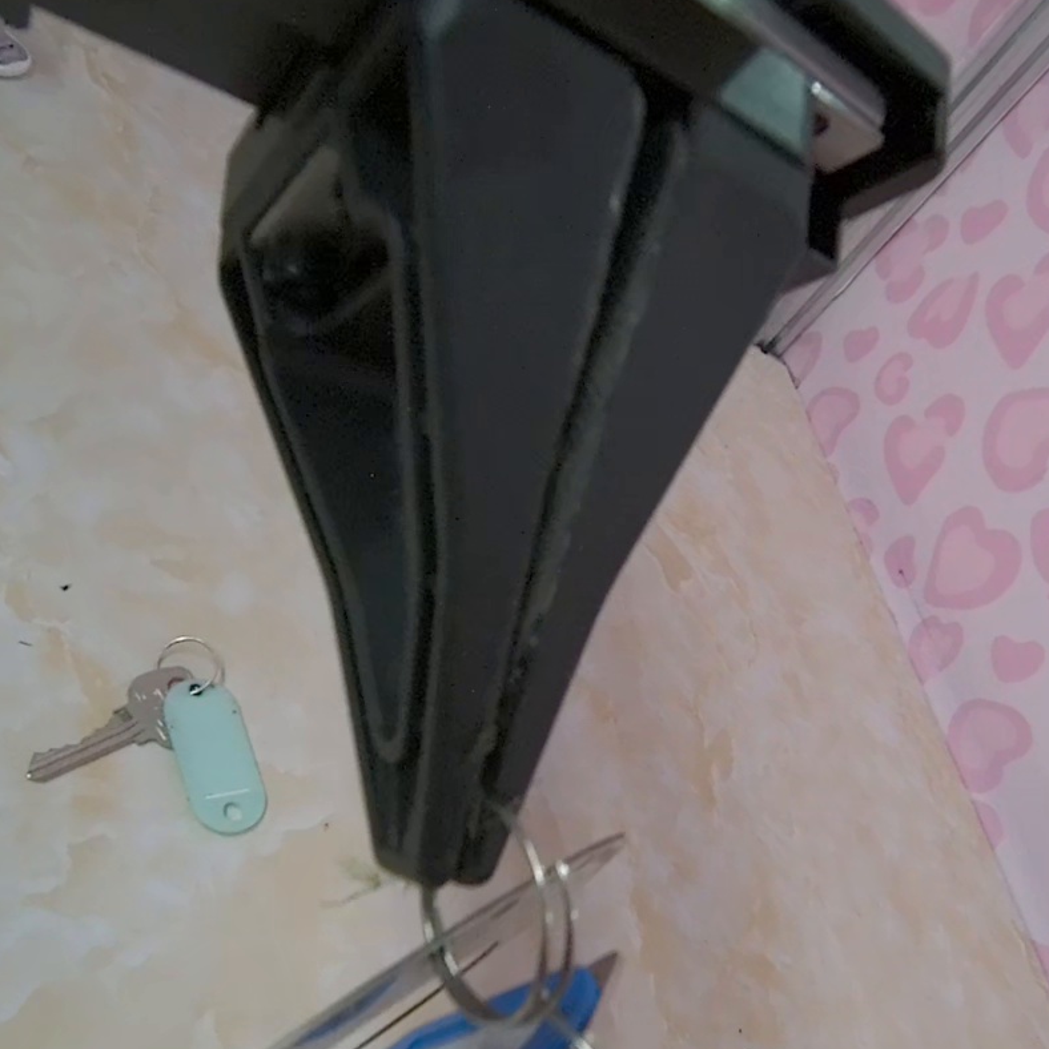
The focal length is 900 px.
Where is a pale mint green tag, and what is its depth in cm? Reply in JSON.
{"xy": [209, 734], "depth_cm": 27.8}
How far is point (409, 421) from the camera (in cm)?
8.5
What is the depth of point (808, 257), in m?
0.13
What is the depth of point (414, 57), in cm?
7.2
